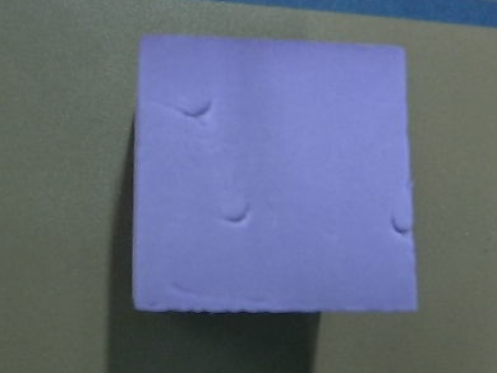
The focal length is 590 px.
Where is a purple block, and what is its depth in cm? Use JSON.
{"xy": [272, 173], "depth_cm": 12.9}
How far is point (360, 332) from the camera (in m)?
0.189
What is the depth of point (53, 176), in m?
0.185
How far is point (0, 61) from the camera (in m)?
0.187
